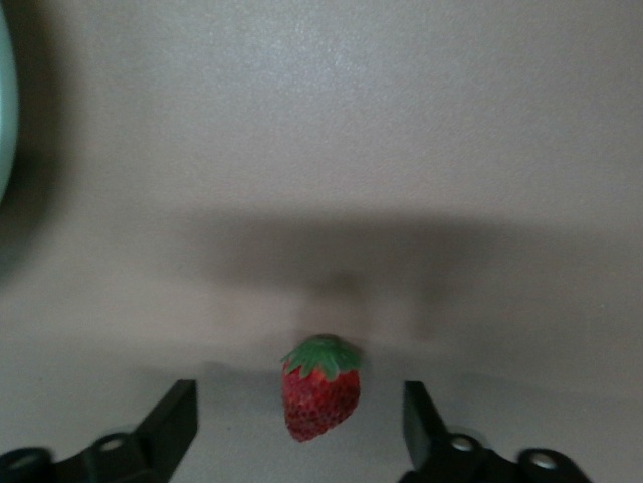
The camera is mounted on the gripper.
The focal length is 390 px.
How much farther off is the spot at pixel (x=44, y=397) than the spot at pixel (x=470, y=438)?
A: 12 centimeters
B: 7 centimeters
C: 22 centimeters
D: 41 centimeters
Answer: B
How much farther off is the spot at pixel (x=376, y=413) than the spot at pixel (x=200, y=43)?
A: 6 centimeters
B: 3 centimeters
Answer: B
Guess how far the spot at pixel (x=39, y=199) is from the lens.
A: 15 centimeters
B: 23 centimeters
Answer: A
